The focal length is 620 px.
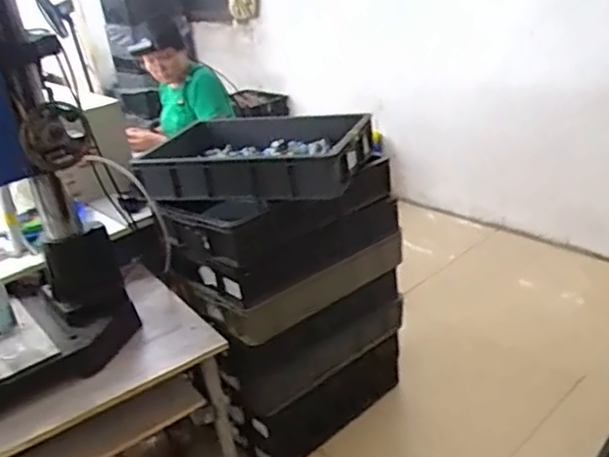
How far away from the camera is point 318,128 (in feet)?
5.53

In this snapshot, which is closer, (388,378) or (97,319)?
(97,319)

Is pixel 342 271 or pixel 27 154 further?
pixel 342 271

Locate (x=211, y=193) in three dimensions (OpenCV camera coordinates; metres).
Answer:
(-0.230, -0.086, 1.529)

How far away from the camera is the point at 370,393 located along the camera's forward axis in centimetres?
190.8

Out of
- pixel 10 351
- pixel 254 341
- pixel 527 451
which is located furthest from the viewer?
pixel 527 451

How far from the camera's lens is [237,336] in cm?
155.6

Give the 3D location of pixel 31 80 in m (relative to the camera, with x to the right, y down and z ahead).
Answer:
(-0.514, -0.279, 1.168)

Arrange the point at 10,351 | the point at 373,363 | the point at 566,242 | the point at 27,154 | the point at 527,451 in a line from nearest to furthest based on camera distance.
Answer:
1. the point at 27,154
2. the point at 10,351
3. the point at 527,451
4. the point at 373,363
5. the point at 566,242

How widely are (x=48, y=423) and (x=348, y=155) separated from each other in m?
0.87

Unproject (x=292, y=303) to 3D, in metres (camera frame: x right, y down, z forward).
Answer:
(-0.029, 0.185, 1.532)

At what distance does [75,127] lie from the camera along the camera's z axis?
1.20 meters

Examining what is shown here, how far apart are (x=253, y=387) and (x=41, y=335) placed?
61.5cm

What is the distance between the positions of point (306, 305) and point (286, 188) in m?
0.31

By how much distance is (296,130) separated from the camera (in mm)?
1687

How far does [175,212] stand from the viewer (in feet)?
5.04

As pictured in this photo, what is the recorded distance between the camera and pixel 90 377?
1.29m

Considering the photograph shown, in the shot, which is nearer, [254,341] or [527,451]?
[254,341]

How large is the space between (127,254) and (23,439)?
594mm

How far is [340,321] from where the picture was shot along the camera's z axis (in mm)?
1720

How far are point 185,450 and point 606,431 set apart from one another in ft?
3.69

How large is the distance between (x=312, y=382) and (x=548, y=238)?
1.50 metres

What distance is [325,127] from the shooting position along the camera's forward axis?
1.70m
